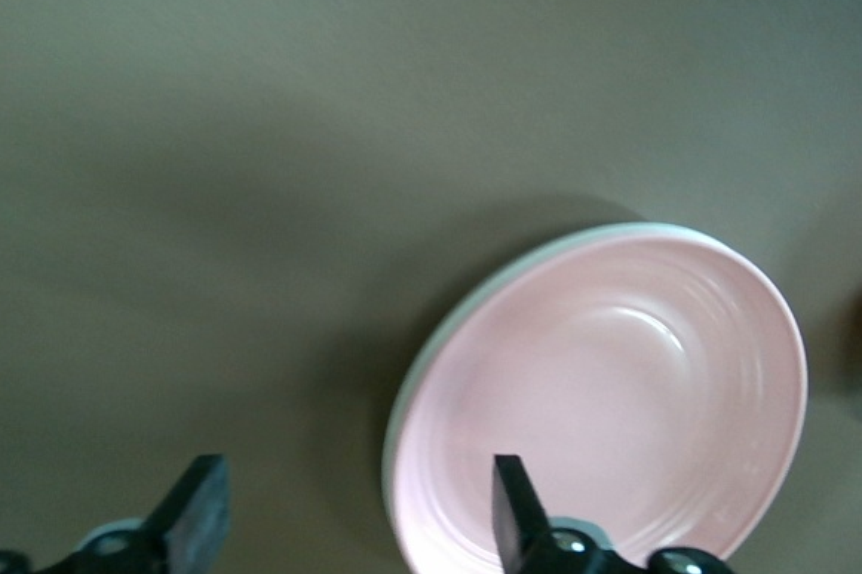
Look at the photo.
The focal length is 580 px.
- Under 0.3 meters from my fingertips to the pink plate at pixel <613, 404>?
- yes
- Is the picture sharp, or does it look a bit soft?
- It looks somewhat soft and blurry, with little fine detail.
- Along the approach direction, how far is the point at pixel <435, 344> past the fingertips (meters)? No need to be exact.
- ~0.06 meters
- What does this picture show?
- It shows a robot gripper's dark fingers near a pink dish stacked on a pale greenish one, on a plain surface.
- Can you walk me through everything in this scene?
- A glossy pink dish sits on top of a pale greenish one, on a plain grey-green surface. Two dark gripper fingers reach in from the bottom edge, one of them overlapping the pink dish. Soft shadows spread over the surface, and a dark blurry patch shows at the right edge.
